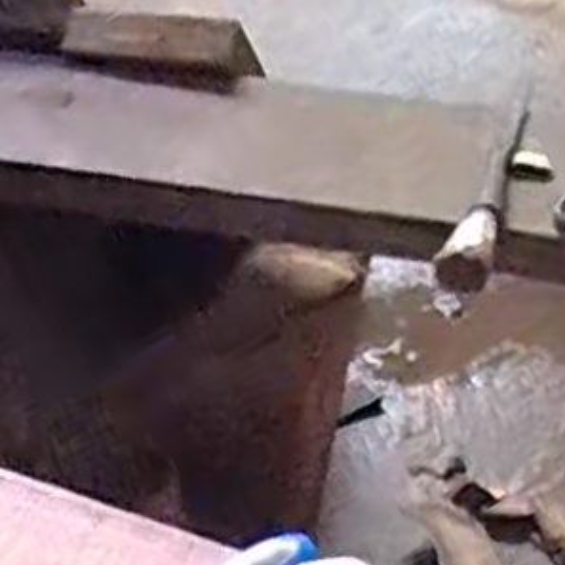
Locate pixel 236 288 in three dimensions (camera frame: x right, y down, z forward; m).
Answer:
(-0.035, 0.004, 0.936)

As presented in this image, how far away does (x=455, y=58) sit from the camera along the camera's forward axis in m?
2.030

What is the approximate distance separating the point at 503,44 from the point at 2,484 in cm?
166.1

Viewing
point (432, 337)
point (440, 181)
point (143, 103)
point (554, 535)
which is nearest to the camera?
point (440, 181)

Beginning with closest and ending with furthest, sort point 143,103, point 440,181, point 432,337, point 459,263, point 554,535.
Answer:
point 459,263
point 440,181
point 143,103
point 554,535
point 432,337

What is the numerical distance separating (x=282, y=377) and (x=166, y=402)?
0.313 ft

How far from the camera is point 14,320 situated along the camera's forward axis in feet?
3.094

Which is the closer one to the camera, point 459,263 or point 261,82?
point 459,263

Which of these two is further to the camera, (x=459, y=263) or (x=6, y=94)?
(x=6, y=94)

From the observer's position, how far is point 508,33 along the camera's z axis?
2121mm

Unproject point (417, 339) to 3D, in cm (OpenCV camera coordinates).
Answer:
(15.7, 6.8, 147.8)

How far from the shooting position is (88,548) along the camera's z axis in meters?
0.518

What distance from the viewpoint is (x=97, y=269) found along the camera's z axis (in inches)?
35.76

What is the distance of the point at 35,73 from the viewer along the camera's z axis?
926mm

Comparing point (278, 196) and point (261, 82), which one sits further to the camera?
point (261, 82)

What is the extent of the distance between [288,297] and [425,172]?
16.5 centimetres

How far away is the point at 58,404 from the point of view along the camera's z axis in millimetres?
985

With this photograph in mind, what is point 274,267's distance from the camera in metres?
0.932

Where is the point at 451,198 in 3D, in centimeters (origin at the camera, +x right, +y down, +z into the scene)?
(10.7, -5.3, 81.4)

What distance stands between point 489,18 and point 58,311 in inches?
55.60

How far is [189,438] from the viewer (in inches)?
39.86

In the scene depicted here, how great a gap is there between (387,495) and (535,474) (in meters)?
0.155

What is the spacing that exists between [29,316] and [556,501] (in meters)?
0.584
